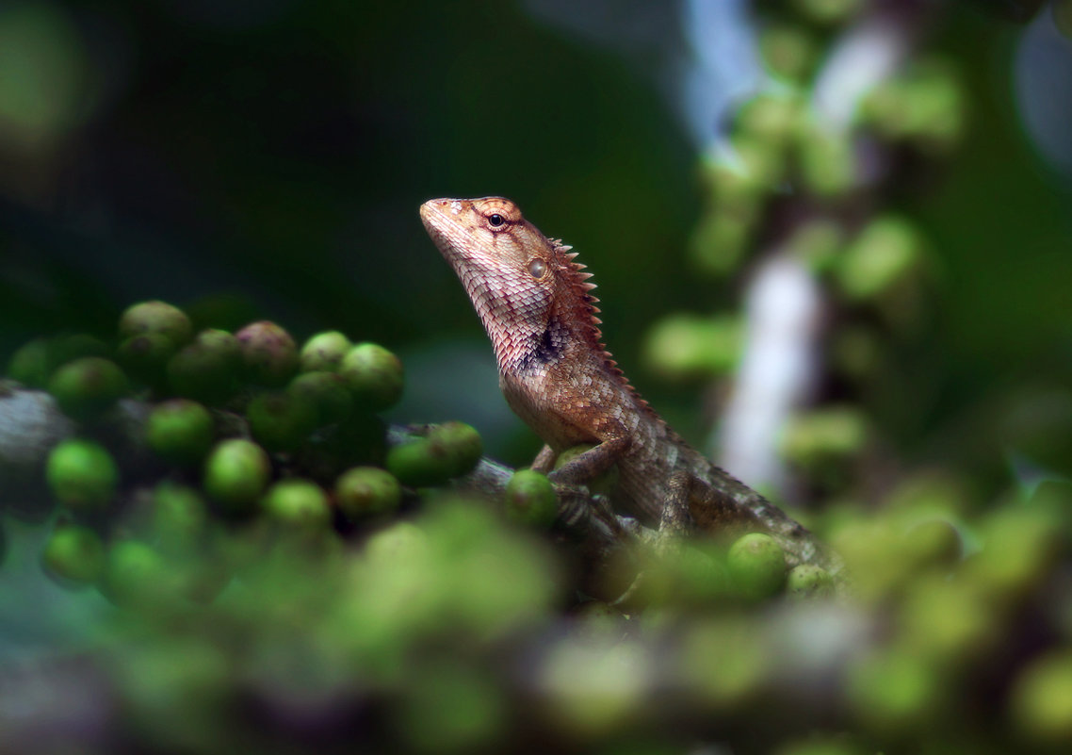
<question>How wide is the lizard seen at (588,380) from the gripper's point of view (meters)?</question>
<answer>0.021</answer>
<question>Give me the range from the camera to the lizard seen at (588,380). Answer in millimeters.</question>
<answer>251</answer>
